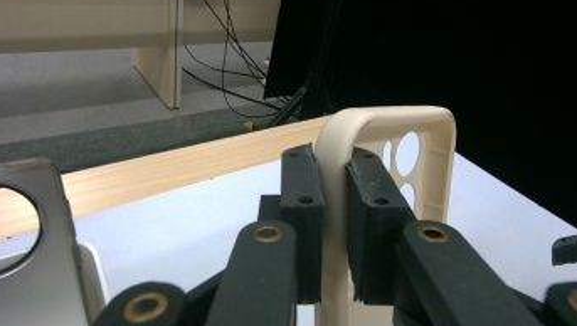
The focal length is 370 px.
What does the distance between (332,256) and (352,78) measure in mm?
1441

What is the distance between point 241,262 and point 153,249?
1.060 ft

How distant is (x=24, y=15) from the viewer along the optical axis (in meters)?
1.283

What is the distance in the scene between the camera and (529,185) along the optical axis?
1035 mm

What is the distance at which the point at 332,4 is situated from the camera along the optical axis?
54.44 inches

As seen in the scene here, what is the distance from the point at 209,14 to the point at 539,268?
1578 mm

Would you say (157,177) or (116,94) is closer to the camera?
(157,177)

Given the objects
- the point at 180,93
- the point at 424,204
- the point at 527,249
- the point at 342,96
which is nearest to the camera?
the point at 424,204

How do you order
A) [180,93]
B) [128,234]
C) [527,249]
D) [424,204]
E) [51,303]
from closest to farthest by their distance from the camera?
[424,204] < [51,303] < [128,234] < [527,249] < [180,93]

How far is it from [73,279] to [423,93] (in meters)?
1.215

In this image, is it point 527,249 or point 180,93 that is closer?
point 527,249

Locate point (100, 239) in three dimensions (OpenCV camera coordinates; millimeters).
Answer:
(-179, 73, 353)

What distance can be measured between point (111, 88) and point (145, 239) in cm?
177.1

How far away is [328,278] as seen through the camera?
0.106 metres

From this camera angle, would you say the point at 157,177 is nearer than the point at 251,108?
Yes

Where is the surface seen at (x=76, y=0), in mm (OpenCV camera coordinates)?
(-779, -597, 1333)

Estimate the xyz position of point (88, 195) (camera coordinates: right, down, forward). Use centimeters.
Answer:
(-22.7, 3.7, 42.0)

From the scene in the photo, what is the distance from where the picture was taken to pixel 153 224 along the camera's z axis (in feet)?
1.244

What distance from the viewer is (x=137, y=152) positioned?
1.523 metres

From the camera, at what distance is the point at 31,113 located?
63.40 inches

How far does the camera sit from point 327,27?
1.429 m

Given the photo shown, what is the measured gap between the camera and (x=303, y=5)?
1.412 metres

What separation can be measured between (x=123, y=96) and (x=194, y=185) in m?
1.628
